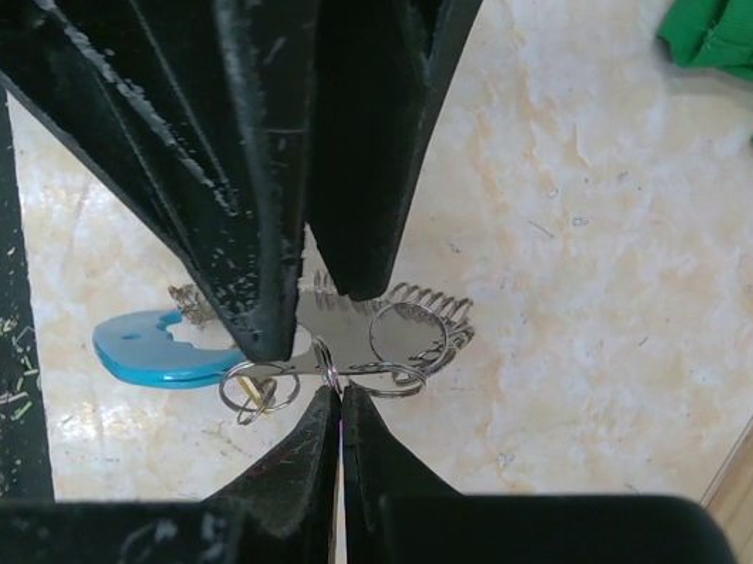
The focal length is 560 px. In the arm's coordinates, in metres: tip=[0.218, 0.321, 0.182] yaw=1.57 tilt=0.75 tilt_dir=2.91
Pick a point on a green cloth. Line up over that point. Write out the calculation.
Green cloth: pixel (743, 26)
Where the gripper would land: (286, 312)
Offset right in the picture ≈ 0.236 m
Offset up in the picture ≈ 0.155 m
Picture right, in the arm's axes = (cos(yaw), sin(yaw)) = (cos(1.57), sin(1.57)) = (0.001, 1.000)
Picture up, in the arm's axes = (-sin(yaw), cos(yaw)) = (-1.000, 0.001)
Move = offset right × picture right + offset up × picture up = 0.236 × (0.001, 1.000) + 0.155 × (-1.000, 0.001) = (-0.155, 0.236) m
Goal = tip + move = (0.218, 0.321) + (-0.155, 0.236) = (0.063, 0.557) m
Length of the move = √((-0.155)² + 0.236²) = 0.282 m
Already lined up (within 0.02 m)? 0.282 ≥ 0.02, so no
